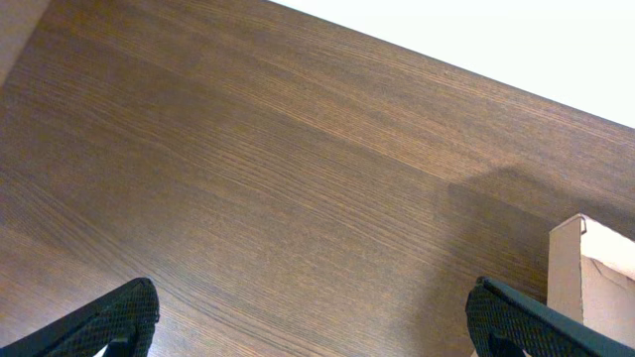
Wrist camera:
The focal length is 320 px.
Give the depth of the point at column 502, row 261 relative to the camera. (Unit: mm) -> About 385 millimetres.
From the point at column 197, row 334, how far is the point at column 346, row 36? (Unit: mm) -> About 432 millimetres.
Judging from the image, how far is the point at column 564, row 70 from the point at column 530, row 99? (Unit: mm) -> About 58 millimetres.
